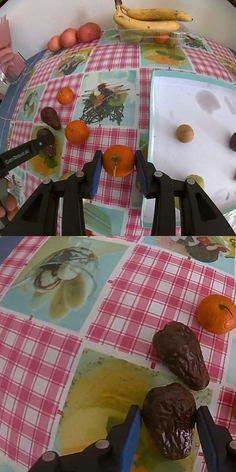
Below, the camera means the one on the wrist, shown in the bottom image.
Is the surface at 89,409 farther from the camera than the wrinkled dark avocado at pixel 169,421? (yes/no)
yes
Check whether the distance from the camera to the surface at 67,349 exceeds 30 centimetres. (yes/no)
no
